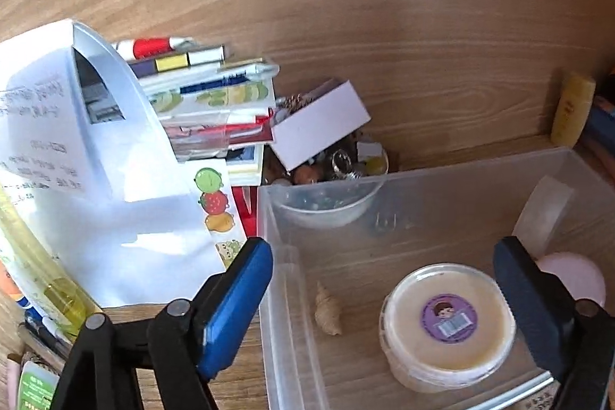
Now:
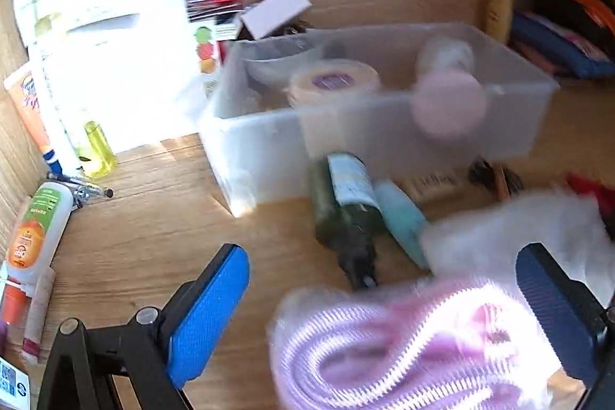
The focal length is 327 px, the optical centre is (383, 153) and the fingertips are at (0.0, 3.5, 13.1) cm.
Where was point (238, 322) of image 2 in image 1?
out of view
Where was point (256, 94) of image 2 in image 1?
[293, 250]
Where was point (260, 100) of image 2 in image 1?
[298, 257]
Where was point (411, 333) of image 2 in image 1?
out of view
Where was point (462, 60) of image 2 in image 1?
[567, 209]
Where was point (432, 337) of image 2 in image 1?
out of view
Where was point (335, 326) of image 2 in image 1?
out of view
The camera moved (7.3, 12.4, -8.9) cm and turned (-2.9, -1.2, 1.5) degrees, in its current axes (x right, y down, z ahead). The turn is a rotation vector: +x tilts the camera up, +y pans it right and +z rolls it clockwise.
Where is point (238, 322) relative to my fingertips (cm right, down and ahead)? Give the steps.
Match in image 1: out of view, so can't triangulate
Depth ~ 15.2 cm
Right of the camera ~ -8.1 cm
Down from the camera ~ 9.5 cm
From the fingertips = (right, down, depth) - fingertips = (-8.1, 9.5, 15.2) - (0.0, 3.5, 13.1) = (-8.1, 6.0, 2.1) cm
Between the fingers? no
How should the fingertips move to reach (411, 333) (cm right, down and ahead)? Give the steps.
Match in image 1: out of view, so can't triangulate
Depth ~ 11.6 cm
Right of the camera ~ 1.1 cm
Down from the camera ~ 7.2 cm
From the fingertips = (right, down, depth) - fingertips = (1.1, 7.2, 11.6) - (0.0, 3.5, 13.1) = (1.1, 3.7, -1.5) cm
Between the fingers? no
